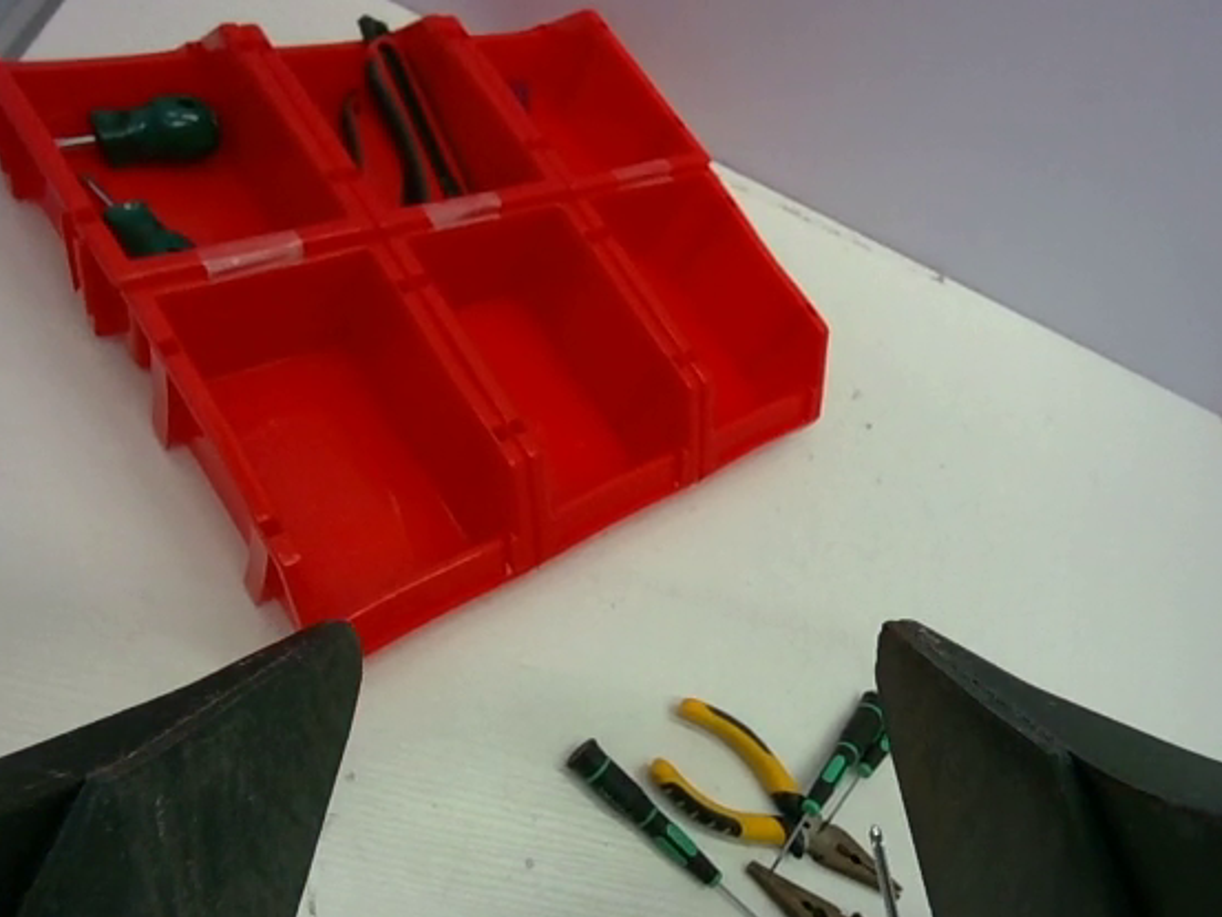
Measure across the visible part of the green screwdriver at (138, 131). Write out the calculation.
Real size ≈ 2.7 cm
Opposite edges: (137, 106), (140, 161)
Apparent size = √((140 - 137)² + (161 - 106)²) = 55 px
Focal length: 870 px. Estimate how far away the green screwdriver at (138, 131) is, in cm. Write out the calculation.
Depth = focal length × real size / apparent size = 870 × 2.7 / 55 = 42.7 cm
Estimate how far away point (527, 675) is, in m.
0.441
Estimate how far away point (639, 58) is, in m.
0.625
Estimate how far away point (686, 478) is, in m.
0.498
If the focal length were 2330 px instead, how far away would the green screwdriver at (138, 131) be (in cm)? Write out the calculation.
Depth = focal length × real size / apparent size = 2330 × 2.7 / 55 = 114.4 cm
